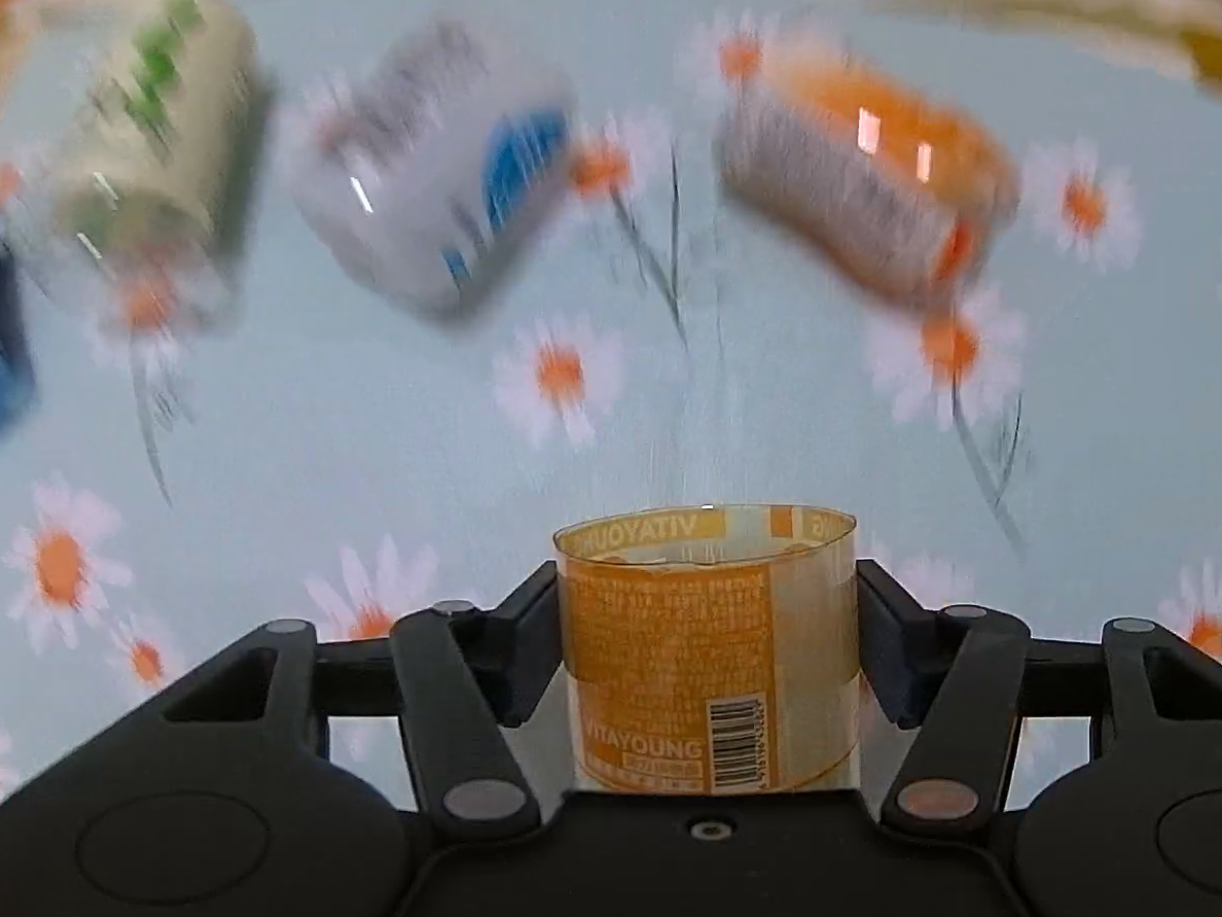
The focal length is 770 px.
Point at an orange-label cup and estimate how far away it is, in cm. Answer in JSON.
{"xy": [707, 627], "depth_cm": 11.6}
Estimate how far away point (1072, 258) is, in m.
0.263
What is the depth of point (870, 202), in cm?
20.6
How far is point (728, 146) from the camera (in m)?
0.216
